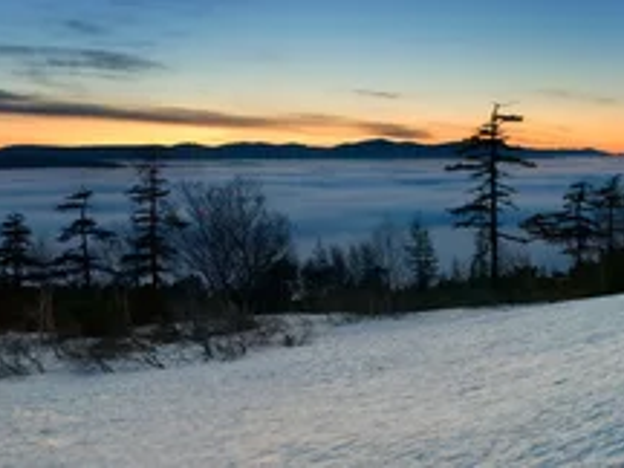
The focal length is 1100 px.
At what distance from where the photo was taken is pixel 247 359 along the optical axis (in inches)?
1201

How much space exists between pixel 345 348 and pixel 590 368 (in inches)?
525

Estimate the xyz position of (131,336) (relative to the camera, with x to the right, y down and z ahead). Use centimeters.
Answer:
(-600, 343, 3623)

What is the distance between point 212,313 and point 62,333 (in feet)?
20.9

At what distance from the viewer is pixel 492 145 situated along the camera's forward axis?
4958cm

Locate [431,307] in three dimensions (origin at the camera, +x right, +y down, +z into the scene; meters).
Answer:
(4.88, 3.09, 47.62)

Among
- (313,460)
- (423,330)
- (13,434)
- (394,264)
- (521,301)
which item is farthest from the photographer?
(394,264)

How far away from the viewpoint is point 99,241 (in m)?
66.7

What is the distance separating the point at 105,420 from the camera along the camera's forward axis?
19.7 meters

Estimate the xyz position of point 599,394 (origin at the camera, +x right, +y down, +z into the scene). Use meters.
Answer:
(3.35, 1.91, 13.87)

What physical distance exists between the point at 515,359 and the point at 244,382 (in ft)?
20.9

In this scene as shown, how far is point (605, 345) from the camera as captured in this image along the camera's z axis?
62.4 ft

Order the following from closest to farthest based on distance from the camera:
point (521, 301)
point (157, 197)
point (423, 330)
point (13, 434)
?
point (13, 434), point (423, 330), point (521, 301), point (157, 197)

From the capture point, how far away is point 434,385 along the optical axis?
18.5 meters

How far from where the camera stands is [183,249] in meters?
63.8

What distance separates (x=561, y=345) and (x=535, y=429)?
8.43 m

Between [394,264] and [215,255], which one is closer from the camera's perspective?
[215,255]

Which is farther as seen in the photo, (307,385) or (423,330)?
(423,330)

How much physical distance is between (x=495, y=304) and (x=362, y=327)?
277 inches

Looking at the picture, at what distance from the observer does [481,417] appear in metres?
14.2

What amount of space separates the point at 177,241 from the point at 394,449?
57104mm

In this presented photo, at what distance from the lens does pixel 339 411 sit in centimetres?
1744
